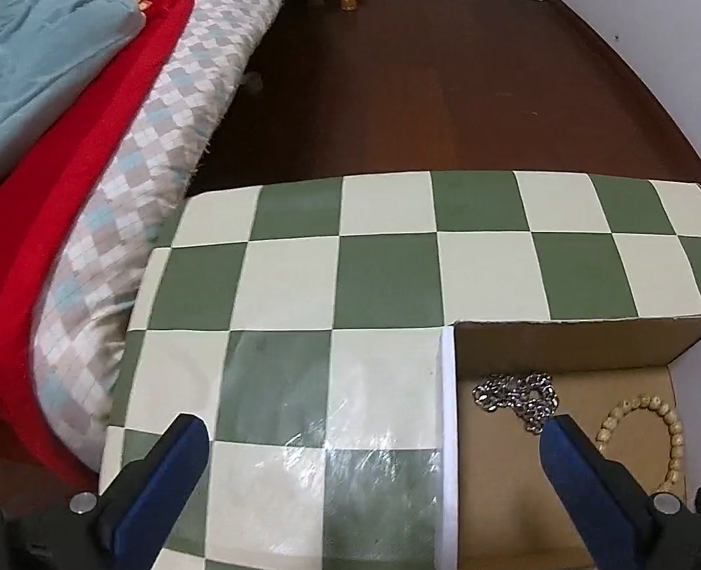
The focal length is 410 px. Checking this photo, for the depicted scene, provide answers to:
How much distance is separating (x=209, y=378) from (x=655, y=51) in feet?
4.933

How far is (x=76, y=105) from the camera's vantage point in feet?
1.449

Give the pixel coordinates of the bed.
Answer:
(7, 169)

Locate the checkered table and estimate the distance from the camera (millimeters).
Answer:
(290,261), 303 millimeters

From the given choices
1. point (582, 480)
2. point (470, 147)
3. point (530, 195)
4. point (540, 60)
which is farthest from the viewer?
point (540, 60)

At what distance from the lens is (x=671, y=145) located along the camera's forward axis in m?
0.911

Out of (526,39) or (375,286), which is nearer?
(375,286)

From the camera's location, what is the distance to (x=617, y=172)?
88.9cm

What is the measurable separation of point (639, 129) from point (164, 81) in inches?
51.40

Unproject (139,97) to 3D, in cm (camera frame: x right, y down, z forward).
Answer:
(-28.4, -25.1, 44.7)

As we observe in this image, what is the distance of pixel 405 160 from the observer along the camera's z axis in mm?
974

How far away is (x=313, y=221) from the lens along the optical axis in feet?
1.052

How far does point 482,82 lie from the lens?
3.770ft

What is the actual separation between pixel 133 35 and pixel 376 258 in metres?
0.649

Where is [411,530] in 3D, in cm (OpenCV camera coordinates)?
(3.3, 13.7, 19.5)

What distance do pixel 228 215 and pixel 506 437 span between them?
278mm

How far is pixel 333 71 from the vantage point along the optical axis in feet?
4.169

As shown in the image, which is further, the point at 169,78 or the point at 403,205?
the point at 169,78

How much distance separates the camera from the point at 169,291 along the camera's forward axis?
0.304 metres
